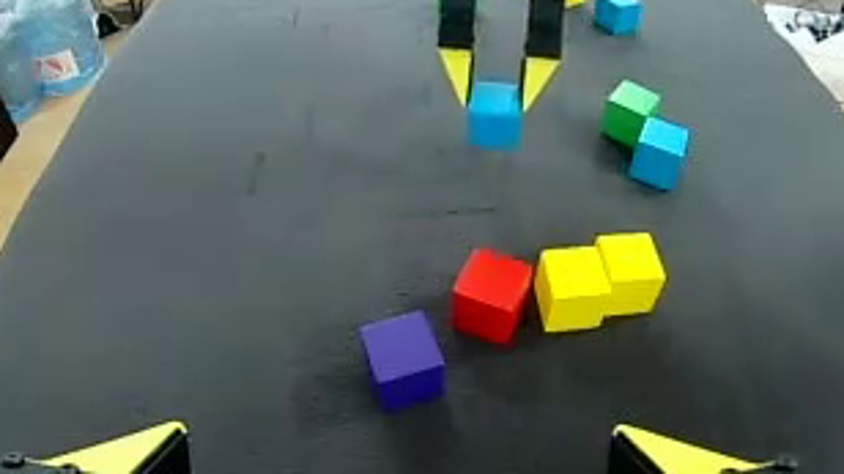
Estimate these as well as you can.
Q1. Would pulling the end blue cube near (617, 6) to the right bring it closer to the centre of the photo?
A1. no

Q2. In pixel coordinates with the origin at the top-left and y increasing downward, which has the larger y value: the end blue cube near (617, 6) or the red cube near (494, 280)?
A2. the red cube

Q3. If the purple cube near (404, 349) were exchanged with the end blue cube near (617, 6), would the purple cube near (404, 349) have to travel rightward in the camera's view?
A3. yes

